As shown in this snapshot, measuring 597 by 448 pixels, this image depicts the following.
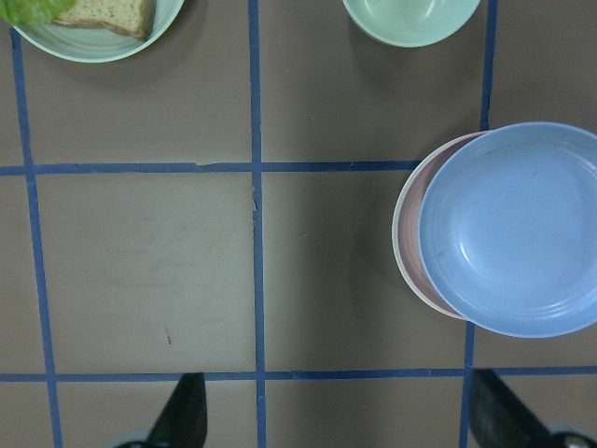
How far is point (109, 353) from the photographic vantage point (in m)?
0.495

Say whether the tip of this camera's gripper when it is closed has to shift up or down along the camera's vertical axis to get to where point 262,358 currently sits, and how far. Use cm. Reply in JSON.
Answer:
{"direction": "down", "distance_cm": 9.6}

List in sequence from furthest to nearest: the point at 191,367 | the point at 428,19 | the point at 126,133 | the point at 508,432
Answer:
1. the point at 191,367
2. the point at 126,133
3. the point at 428,19
4. the point at 508,432

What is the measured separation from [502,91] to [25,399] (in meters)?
0.637

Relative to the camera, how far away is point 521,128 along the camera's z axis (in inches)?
16.04

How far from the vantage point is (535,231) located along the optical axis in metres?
0.462

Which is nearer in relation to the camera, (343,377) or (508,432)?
(508,432)

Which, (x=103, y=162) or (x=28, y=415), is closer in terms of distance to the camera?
(x=103, y=162)

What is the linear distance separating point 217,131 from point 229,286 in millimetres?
170

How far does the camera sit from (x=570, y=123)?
46.5 centimetres

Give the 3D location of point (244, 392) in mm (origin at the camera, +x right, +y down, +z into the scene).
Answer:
(-66, 195, 507)

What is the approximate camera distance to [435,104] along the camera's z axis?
0.457 m

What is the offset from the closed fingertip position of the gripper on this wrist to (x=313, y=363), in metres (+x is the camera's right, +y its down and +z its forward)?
(0.003, 0.102, 0.342)

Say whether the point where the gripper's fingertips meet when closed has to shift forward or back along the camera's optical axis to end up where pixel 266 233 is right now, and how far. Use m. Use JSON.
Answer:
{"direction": "forward", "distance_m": 0.317}

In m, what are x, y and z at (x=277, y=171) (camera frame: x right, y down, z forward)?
(-0.025, -0.059, 0.466)

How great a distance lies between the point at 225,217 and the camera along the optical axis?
18.62 inches

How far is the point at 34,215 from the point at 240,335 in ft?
0.853

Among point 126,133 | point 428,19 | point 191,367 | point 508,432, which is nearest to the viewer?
point 508,432

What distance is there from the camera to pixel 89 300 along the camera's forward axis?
485 millimetres

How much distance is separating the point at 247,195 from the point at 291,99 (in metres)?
0.112

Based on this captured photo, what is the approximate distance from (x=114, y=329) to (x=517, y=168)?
47.1 cm

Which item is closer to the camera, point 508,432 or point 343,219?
point 508,432

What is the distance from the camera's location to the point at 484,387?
0.134 metres

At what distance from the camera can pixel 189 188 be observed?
1.533 feet

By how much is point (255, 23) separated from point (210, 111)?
9.9 cm

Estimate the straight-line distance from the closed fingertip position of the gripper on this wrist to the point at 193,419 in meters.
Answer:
0.053

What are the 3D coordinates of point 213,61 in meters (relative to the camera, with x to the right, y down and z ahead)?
(-0.090, -0.170, 0.446)
